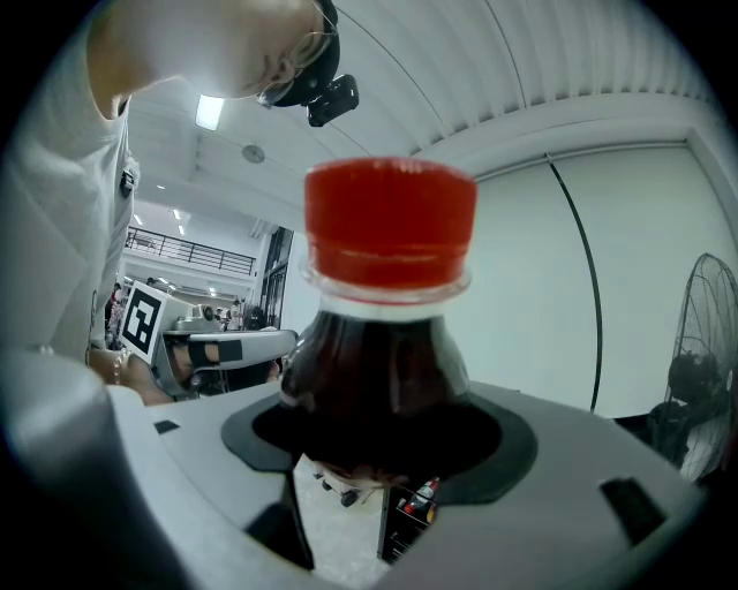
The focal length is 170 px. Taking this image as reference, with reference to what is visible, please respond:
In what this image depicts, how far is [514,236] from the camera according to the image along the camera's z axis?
100.6cm

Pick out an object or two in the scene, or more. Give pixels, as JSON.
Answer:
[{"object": "bottle", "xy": [378, 373]}, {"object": "fan", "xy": [698, 369]}]

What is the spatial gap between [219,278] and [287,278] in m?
4.475

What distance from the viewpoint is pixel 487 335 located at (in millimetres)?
1089

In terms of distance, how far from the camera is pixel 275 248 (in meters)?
5.384

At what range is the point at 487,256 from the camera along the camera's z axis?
1145mm

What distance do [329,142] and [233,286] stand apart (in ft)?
21.886

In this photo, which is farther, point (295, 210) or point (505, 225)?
point (295, 210)

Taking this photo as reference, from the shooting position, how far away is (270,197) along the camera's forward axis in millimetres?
1893

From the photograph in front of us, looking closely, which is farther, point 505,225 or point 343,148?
point 343,148

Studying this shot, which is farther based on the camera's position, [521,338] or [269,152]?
[269,152]

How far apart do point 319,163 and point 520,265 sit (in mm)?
1977

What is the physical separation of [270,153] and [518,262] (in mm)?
2349

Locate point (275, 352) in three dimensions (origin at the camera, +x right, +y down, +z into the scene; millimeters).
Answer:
(-88, 54, 143)

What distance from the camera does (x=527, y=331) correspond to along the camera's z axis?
0.901 metres

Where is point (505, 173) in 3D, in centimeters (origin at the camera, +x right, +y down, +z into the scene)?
(108.1, -96.8, 103.4)

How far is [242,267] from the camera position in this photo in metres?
5.770

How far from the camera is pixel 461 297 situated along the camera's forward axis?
49.34 inches
